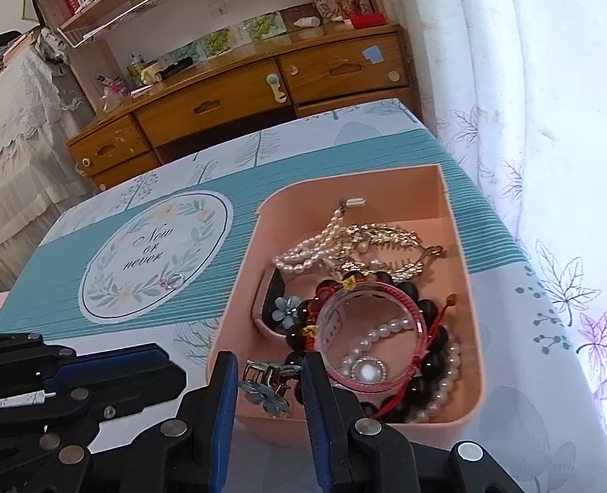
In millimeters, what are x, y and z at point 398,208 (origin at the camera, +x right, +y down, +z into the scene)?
(73, -30, 252)

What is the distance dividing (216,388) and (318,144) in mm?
365

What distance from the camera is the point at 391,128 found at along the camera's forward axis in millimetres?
397

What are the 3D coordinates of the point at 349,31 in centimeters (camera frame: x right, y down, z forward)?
(13.5, -57.3, 76.8)

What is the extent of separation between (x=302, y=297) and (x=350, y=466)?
0.16 m

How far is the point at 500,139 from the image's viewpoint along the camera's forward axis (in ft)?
1.39

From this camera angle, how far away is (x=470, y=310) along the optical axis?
0.14 m

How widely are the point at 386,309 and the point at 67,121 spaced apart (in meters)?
1.48

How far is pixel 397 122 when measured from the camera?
40.9 centimetres

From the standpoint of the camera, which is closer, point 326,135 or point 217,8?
point 326,135

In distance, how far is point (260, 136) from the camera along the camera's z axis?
1.612ft

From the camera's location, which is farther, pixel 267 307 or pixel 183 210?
pixel 183 210

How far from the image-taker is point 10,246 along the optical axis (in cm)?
122.5

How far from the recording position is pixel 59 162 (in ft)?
3.54

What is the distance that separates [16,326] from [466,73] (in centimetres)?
82.7

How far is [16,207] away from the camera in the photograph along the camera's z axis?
1.08 meters

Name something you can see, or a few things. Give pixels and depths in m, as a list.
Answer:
- pink tray [397,194]: 0.245 m
- wooden dresser [253,89]: 0.897 m

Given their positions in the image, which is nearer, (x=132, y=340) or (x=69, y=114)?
(x=132, y=340)
